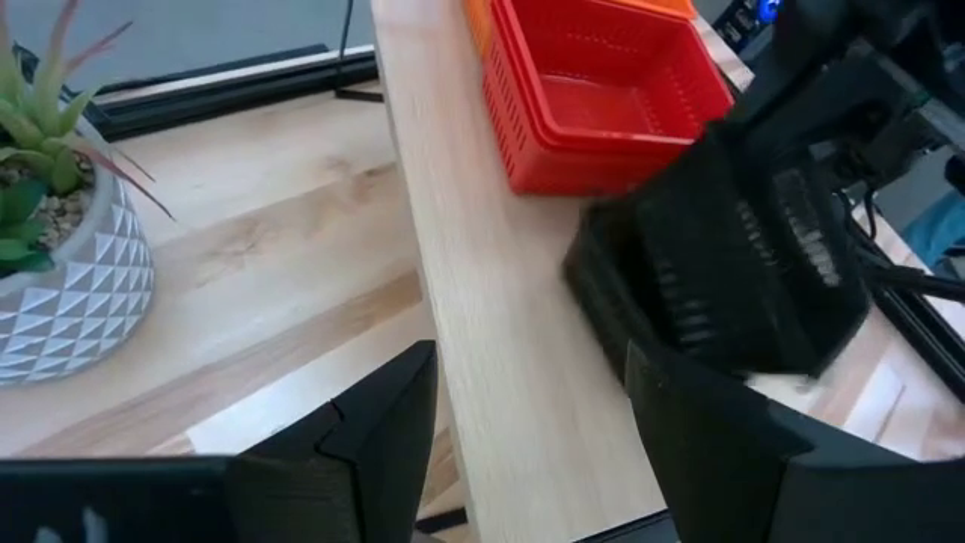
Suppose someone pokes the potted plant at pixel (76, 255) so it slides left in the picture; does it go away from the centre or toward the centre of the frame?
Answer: Away from the centre
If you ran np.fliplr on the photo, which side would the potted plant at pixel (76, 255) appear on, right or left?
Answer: Right
